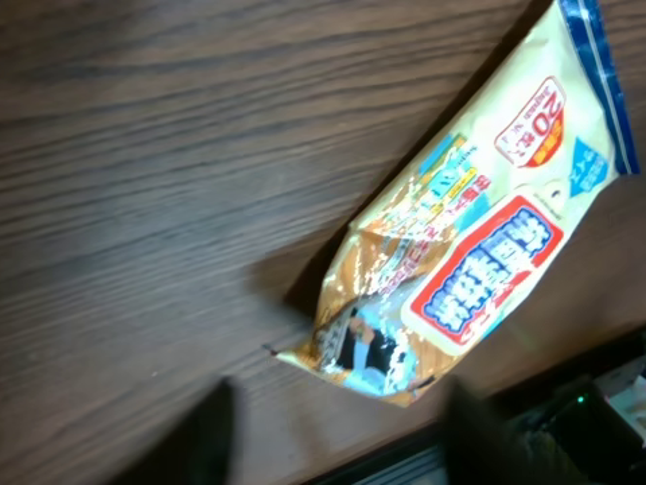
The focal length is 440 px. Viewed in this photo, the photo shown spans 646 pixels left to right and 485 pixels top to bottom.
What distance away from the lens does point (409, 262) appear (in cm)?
22.6

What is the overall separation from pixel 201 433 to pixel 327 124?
14.7cm

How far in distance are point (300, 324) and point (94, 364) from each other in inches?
4.34

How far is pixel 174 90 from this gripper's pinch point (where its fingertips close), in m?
0.12

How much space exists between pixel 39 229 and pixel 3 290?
34mm

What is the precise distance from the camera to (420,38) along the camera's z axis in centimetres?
18.2

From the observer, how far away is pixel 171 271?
0.676ft

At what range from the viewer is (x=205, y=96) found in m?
0.17

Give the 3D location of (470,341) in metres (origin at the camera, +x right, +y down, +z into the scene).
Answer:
(0.085, 0.057, 0.250)

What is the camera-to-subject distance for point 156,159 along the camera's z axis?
173 mm

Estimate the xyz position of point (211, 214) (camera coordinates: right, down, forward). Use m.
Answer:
(-0.049, -0.012, 0.196)

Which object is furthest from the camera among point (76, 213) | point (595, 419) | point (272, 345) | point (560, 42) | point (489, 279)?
point (595, 419)

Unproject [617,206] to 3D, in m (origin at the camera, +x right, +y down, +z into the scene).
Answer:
(0.212, -0.026, 0.309)

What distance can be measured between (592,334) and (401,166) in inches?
13.14

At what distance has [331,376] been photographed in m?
0.22

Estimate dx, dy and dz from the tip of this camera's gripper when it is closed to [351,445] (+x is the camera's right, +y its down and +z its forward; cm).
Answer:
(2.4, 14.2, 28.2)

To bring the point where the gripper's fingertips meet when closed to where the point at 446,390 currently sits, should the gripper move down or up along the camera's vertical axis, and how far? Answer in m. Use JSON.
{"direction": "down", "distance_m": 0.092}

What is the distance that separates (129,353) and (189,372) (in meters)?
0.04

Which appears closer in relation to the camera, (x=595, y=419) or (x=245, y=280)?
(x=245, y=280)

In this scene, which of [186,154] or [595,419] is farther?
[595,419]

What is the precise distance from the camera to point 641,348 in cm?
45.9

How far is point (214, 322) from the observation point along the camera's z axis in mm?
235

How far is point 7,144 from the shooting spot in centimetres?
15.1

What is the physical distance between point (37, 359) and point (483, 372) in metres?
0.34

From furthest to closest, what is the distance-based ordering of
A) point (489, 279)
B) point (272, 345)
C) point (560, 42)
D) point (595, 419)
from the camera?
point (595, 419)
point (272, 345)
point (489, 279)
point (560, 42)

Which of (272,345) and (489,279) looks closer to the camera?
(489,279)

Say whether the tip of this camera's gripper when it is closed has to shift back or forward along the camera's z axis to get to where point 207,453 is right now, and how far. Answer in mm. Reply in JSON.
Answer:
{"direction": "back", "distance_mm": 25}
